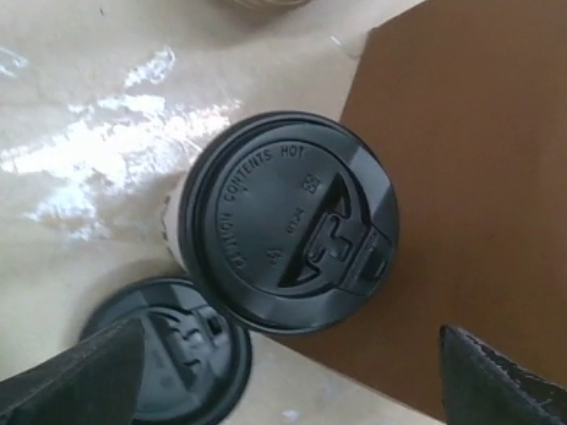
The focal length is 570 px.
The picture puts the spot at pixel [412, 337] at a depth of 219 mm.
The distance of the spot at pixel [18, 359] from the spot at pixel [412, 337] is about 197 mm.
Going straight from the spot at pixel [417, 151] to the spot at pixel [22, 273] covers 205 mm.
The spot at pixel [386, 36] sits 347 mm from the camera.
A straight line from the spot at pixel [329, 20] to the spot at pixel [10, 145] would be 199 mm long.
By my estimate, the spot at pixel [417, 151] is 271 mm from the camera.
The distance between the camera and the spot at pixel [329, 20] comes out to 359 mm.
